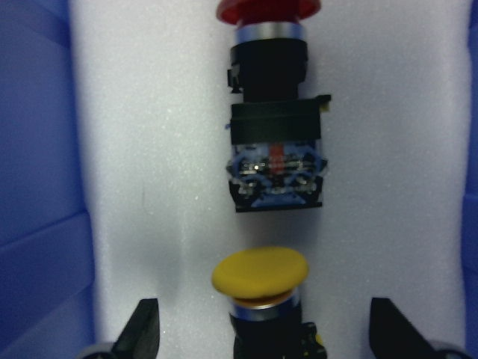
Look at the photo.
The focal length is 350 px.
Measured sideways from the fingers, the position of the yellow button is 0.4 cm left.
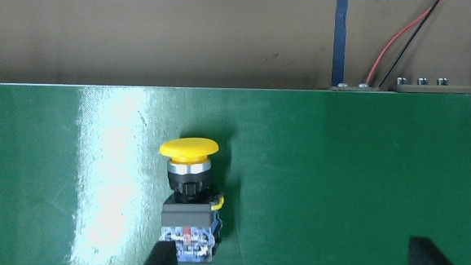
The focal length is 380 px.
Measured sideways from the fingers, the position of the yellow-capped button is 6.3 cm left.
